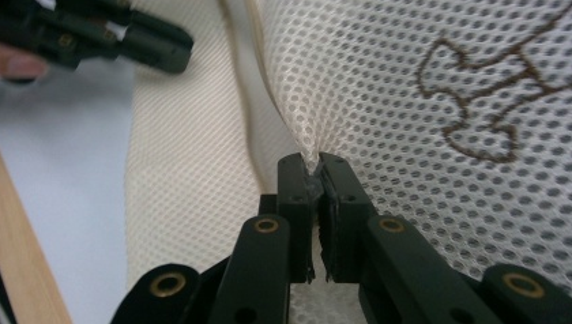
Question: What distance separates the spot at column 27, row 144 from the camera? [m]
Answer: 0.226 meters.

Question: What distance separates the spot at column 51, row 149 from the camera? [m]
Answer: 0.220 meters.

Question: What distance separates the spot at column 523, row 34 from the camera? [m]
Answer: 0.099 meters.

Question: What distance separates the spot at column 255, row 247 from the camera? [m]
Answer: 0.062 meters.

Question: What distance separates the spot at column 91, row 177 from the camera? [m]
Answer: 0.204 meters.

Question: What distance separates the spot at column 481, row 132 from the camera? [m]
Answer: 0.106 meters.

